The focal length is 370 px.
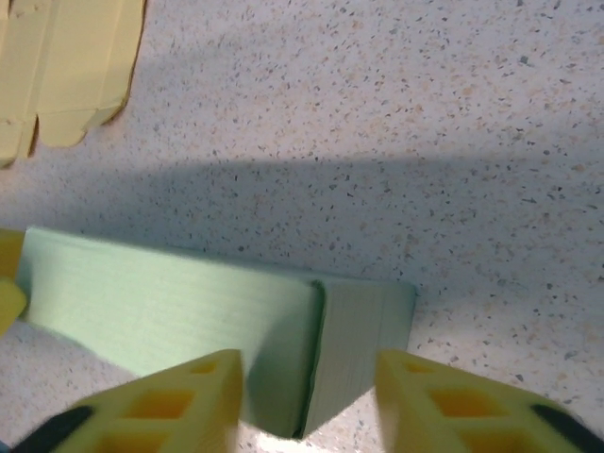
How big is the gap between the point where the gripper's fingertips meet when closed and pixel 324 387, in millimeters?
10

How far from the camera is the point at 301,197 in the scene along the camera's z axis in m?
0.220

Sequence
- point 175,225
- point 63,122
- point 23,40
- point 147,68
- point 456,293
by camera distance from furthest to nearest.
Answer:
1. point 23,40
2. point 63,122
3. point 147,68
4. point 175,225
5. point 456,293

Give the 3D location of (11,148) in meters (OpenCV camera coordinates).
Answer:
(-0.326, -0.091, 0.408)

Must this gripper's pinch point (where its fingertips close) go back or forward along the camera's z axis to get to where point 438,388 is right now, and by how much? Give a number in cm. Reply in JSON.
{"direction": "back", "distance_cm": 2.3}

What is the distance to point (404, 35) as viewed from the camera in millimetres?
205

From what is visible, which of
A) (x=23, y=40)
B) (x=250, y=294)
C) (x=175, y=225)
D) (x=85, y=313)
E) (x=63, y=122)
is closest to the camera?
(x=250, y=294)

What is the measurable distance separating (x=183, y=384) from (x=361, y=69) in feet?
0.648

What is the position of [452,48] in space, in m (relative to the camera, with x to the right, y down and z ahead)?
(0.078, -0.095, 0.191)

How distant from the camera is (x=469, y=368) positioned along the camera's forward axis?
0.536 feet

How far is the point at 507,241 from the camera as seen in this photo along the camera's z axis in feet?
0.539

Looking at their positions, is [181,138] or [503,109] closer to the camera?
[503,109]

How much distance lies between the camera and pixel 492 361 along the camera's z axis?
6.27 inches

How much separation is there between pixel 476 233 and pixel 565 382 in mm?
69

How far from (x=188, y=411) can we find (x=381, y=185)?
0.158 m

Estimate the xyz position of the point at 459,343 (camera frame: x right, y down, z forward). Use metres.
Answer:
(0.071, 0.052, 0.167)

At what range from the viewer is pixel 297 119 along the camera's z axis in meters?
0.231

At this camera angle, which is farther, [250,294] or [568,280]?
[568,280]

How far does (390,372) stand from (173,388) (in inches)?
1.74

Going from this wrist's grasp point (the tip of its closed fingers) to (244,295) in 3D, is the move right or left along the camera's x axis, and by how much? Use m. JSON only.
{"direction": "left", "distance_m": 0.017}

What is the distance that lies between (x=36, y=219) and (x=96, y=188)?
0.317 ft

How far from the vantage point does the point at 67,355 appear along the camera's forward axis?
302 mm

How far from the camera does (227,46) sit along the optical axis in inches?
10.70

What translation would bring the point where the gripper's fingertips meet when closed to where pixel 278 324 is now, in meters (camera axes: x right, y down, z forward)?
(-0.008, -0.011, 0.002)

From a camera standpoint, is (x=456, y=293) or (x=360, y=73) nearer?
(x=456, y=293)

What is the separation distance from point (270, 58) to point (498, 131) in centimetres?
15.5

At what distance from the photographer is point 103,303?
0.430 feet
